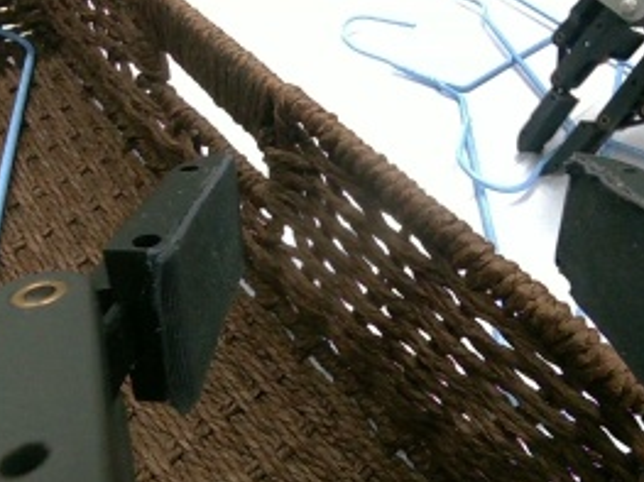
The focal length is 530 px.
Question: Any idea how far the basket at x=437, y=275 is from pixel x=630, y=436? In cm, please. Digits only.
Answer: 5.9

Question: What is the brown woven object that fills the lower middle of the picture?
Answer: It is a brown woven basket.

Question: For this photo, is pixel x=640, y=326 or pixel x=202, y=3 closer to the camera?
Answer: pixel x=640, y=326

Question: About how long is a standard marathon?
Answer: A standard marathon is about 42.2 kilometres, or 26.2 miles, long.

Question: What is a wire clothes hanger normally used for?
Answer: It is used for hanging up clothes, such as shirts, so they stay neat.

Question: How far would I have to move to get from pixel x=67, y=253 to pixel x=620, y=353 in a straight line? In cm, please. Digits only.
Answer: 23.5

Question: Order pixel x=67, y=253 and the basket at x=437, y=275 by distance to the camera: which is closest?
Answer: basket at x=437, y=275

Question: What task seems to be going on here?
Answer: Probably moving blue hangers into or out of a basket.

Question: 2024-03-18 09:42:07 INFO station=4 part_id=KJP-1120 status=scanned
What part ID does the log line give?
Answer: KJP-1120

